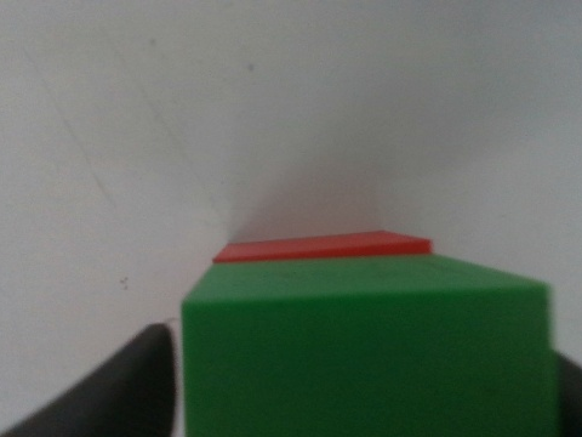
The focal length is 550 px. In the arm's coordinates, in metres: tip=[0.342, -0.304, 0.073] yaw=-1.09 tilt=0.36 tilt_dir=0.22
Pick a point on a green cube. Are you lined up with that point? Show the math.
Green cube: at (369, 352)
Where the gripper would land: (331, 353)
Gap right in the image ≈ 0.000 m
Gap up in the image ≈ 0.013 m
Image right, in the arm's axes = (cos(yaw), sin(yaw)) = (cos(-1.09), sin(-1.09)) = (0.462, -0.887)
Image up, in the arm's axes = (-sin(yaw), cos(yaw)) = (0.887, 0.462)
Move = gap right × image right + gap up × image up = 0.000 × (0.462, -0.887) + 0.013 × (0.887, 0.462) = (0.012, 0.006) m
Goal = tip + move = (0.342, -0.304) + (0.012, 0.006) = (0.354, -0.298) m
Length of the move = √(0.012² + 0.006²) = 0.013 m
Lined up (within 0.02 m)? 0.013 < 0.02, so yes
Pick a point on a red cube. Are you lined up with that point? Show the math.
Red cube: at (326, 248)
Where the gripper would land: (331, 353)
Gap right in the image ≈ 0.005 m
Gap up in the image ≈ 0.020 m
Image right, in the arm's axes = (cos(yaw), sin(yaw)) = (cos(-1.09), sin(-1.09)) = (0.462, -0.887)
Image up, in the arm's axes = (-sin(yaw), cos(yaw)) = (0.887, 0.462)
Move = gap right × image right + gap up × image up = 0.005 × (0.462, -0.887) + 0.020 × (0.887, 0.462) = (0.020, 0.005) m
Goal = tip + move = (0.342, -0.304) + (0.020, 0.005) = (0.362, -0.299) m
Length of the move = √(0.020² + 0.005²) = 0.021 m
Lined up (within 0.02 m)? 0.021 ≥ 0.02, so no
